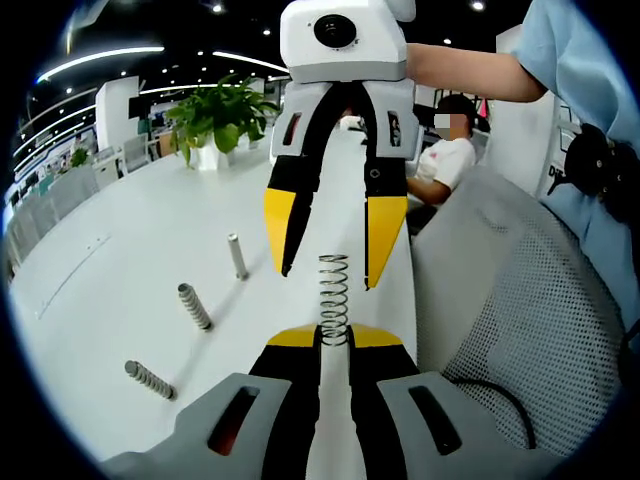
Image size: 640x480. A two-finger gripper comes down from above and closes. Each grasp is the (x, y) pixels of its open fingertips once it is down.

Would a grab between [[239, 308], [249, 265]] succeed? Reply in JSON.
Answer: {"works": false, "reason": "misses"}

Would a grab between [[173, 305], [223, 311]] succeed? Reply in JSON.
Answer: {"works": true}

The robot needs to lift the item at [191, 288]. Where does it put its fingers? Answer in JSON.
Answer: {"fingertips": [[180, 319], [212, 299]]}

